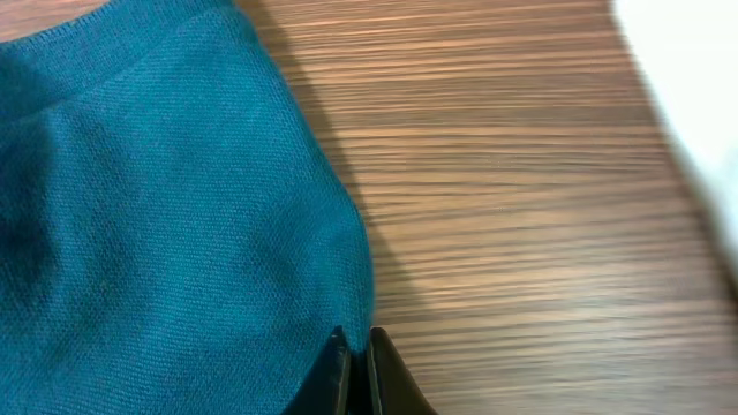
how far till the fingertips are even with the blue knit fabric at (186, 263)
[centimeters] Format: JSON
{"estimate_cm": 1.6}
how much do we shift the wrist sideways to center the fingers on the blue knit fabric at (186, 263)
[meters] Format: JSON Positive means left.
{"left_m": 0.050}
